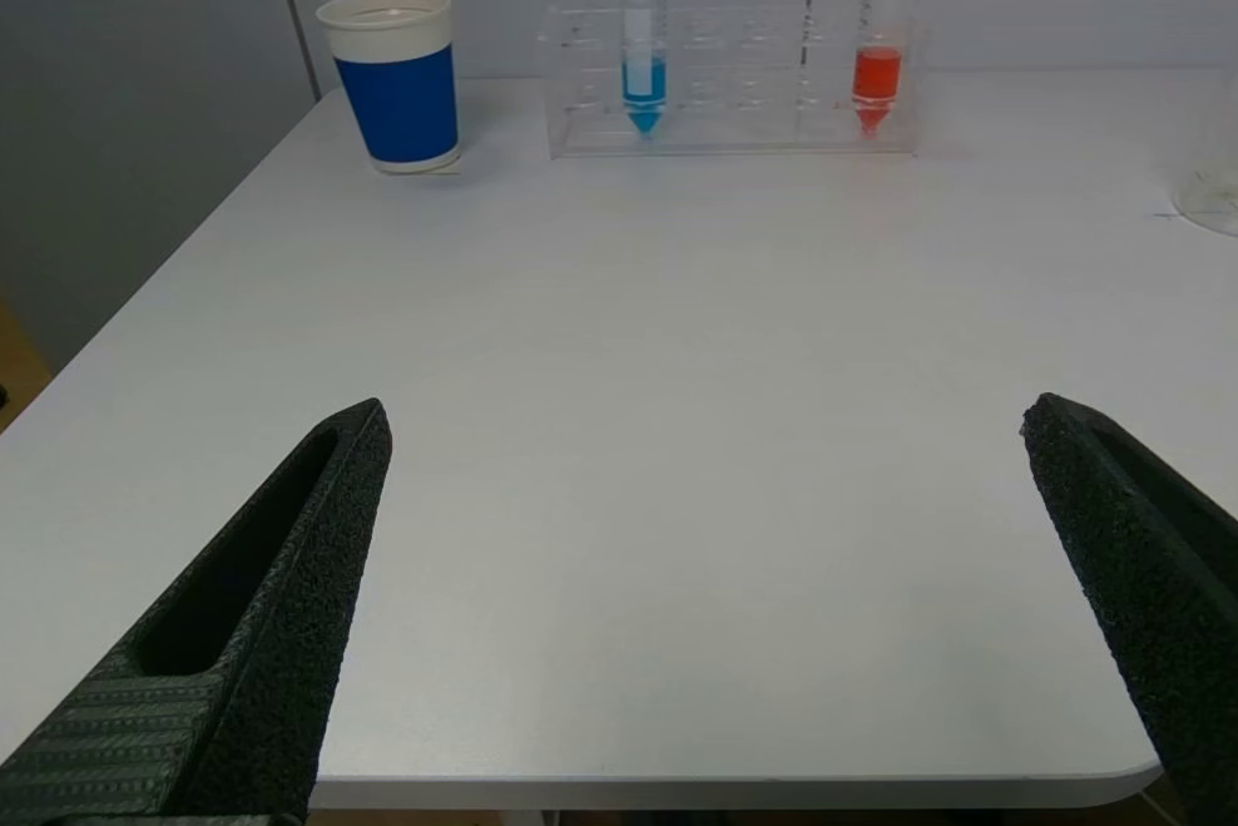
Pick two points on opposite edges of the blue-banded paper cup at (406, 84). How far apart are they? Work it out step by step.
Real size ≈ 6.6 cm
Edges: (344, 88), (454, 81)
Size in the image = √((454 − 344)² + (88 − 81)²) = 110 px
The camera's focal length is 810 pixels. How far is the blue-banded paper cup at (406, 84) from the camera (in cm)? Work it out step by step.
Depth = focal length × real size ÷ size in the image = 810 × 6.6 ÷ 110 = 48.6 cm
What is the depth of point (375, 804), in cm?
22.1
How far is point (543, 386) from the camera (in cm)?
34.3
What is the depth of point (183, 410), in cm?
33.9
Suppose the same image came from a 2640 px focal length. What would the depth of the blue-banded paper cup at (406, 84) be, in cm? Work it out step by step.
Depth = focal length × real size ÷ size in the image = 2640 × 6.6 ÷ 110 = 158.4 cm
